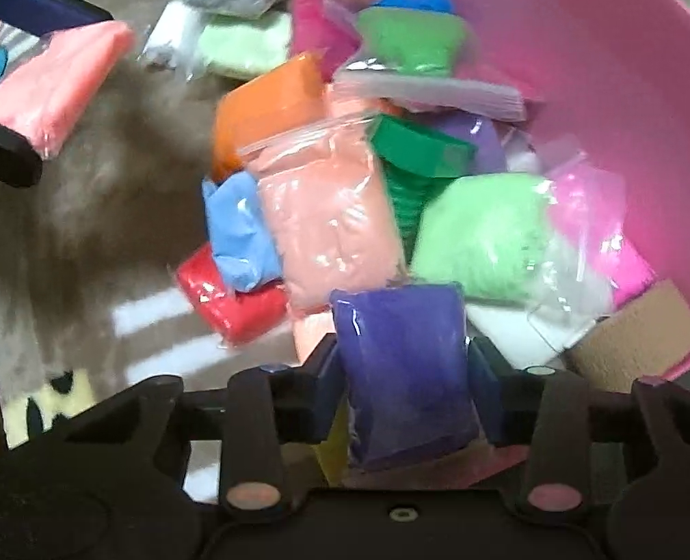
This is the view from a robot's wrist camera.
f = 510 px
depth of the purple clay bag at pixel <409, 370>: 0.128 meters
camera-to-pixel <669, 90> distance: 0.125 meters
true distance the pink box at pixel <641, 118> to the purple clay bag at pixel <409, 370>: 0.113 meters
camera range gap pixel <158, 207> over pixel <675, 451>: 0.147 meters
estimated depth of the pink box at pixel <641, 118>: 0.142 meters
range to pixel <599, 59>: 0.147 meters
